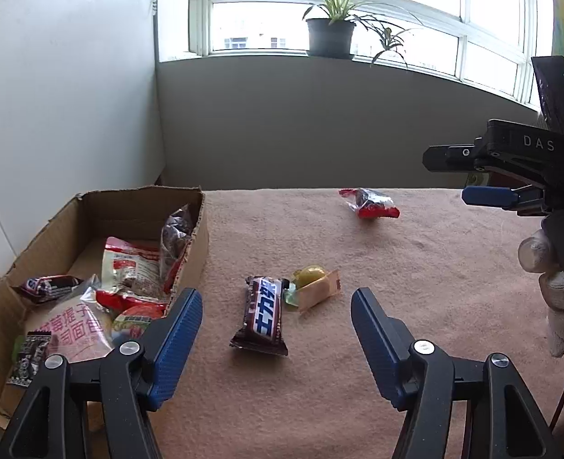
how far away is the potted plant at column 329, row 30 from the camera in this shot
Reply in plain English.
Looks like 61.5 cm.
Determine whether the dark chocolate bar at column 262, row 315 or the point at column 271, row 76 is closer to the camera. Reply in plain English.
The dark chocolate bar at column 262, row 315 is closer.
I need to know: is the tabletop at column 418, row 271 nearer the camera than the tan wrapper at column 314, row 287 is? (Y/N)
N.
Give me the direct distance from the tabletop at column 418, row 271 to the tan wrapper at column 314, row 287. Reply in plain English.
That's roughly 12.3 cm.
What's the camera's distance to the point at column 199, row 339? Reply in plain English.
19.8 cm from the camera.
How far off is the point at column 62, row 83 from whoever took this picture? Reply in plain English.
I'd estimate 25.9 cm.
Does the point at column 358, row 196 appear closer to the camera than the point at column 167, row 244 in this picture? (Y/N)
N.
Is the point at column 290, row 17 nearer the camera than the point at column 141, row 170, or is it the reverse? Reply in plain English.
The point at column 141, row 170.
